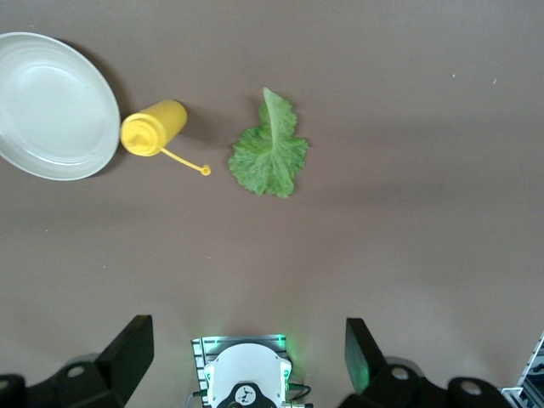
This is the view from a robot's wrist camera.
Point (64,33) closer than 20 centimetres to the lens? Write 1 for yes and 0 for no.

0

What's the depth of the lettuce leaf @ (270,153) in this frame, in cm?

49 centimetres

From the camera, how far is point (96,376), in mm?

106 millimetres

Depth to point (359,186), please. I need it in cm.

55 centimetres

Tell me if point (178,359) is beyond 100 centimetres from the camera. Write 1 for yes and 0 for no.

0

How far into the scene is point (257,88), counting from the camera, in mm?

474 millimetres

